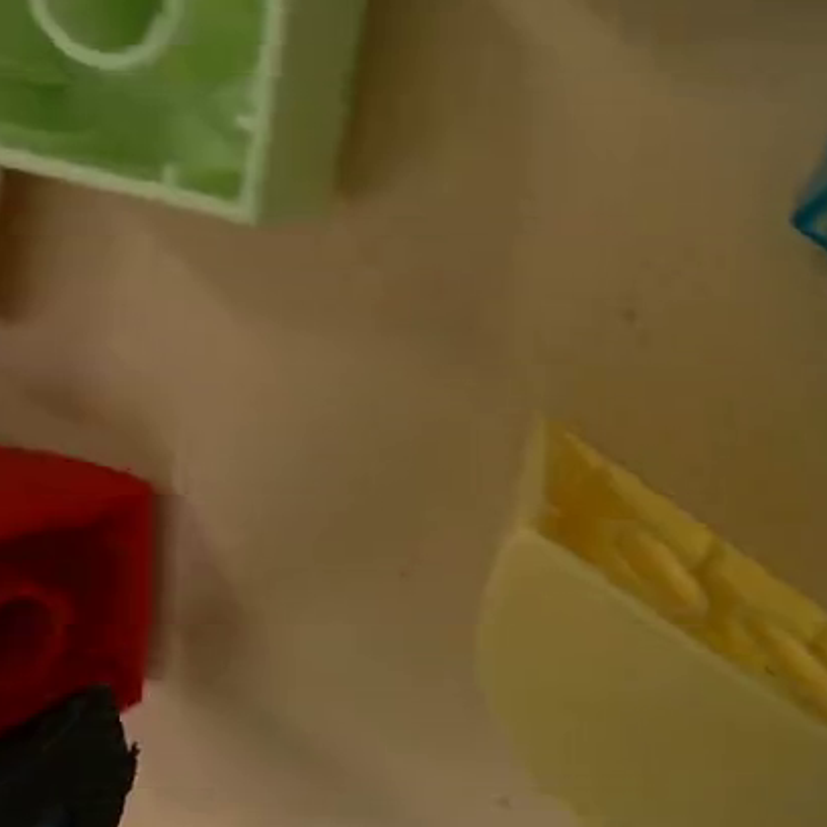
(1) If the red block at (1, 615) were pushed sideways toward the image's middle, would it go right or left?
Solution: right
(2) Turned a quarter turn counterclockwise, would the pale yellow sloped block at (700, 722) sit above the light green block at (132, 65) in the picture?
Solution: yes
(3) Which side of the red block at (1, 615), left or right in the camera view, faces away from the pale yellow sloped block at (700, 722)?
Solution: left
